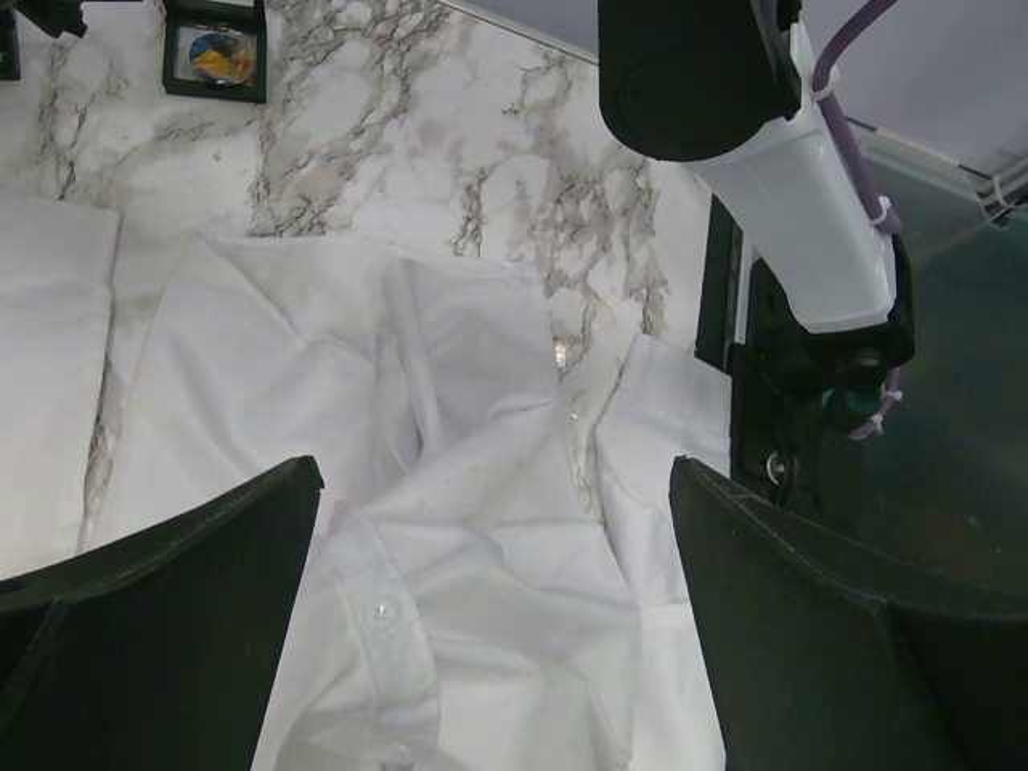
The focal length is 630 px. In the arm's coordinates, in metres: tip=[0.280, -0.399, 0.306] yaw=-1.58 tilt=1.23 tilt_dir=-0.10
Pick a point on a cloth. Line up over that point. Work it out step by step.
Cloth: at (55, 244)
Where the gripper would land: (420, 542)
Gap right in the image ≈ -0.231 m
Gap up in the image ≈ 0.192 m
Image right, in the arm's axes = (cos(yaw), sin(yaw)) = (cos(-1.58), sin(-1.58)) = (-0.009, -1.000)
Image up, in the arm's axes = (-sin(yaw), cos(yaw)) = (1.000, -0.009)
Move = gap right · image right + gap up · image up = -0.231 · (-0.009, -1.000) + 0.192 · (1.000, -0.009) = (0.194, 0.229) m
Goal = tip + move = (0.280, -0.399) + (0.194, 0.229) = (0.474, -0.170) m
Length of the move = √(0.194² + 0.229²) = 0.300 m
Lined up already (within 0.02 m)? 0.300 ≥ 0.02, so no
